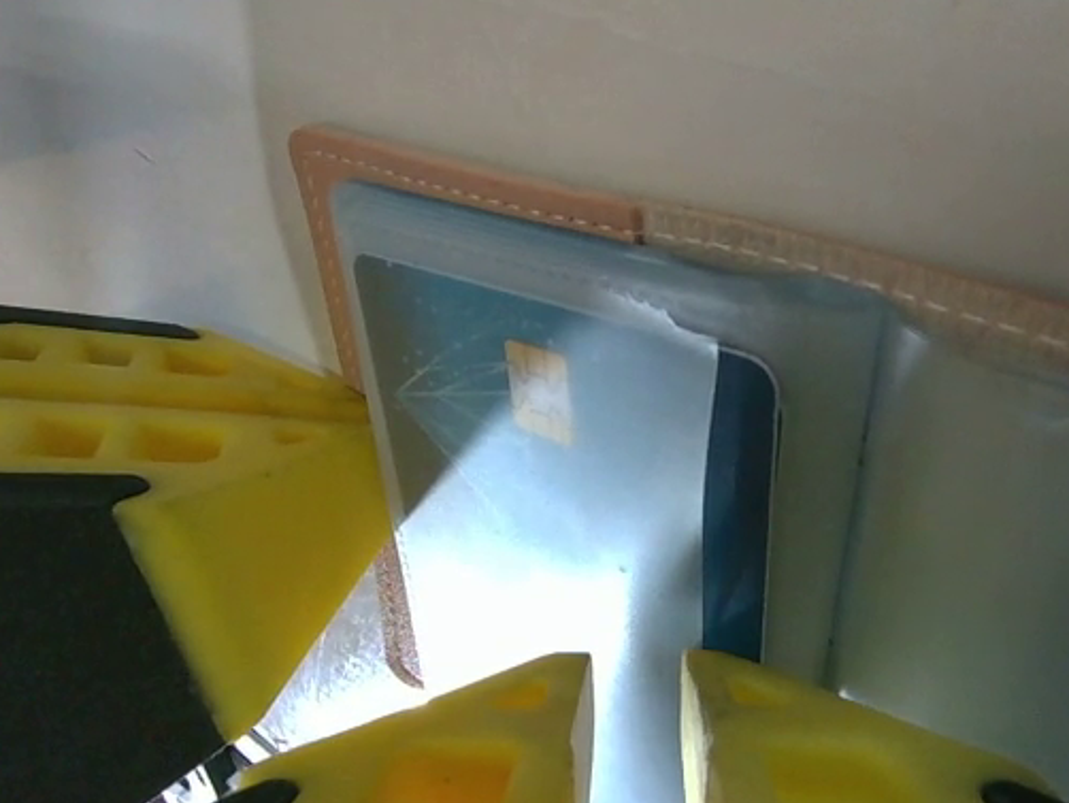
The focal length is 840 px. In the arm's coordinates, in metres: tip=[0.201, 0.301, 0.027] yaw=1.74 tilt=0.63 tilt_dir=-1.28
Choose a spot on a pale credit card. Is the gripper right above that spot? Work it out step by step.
Pale credit card: at (569, 459)
Where the gripper would land: (687, 641)
Error right in the picture ≈ -0.017 m
Error up in the picture ≈ 0.019 m
Picture right, in the arm's axes = (cos(yaw), sin(yaw)) = (cos(1.74), sin(1.74)) = (-0.168, 0.986)
Picture up, in the arm's axes = (-sin(yaw), cos(yaw)) = (-0.986, -0.168)
Move = error right × picture right + error up × picture up = -0.017 × (-0.168, 0.986) + 0.019 × (-0.986, -0.168) = (-0.016, -0.020) m
New position = tip + move = (0.201, 0.301) + (-0.016, -0.020) = (0.185, 0.281) m
Length of the move = √((-0.016)² + (-0.020)²) = 0.026 m
Lined up (within 0.02 m)? 0.026 ≥ 0.02, so no
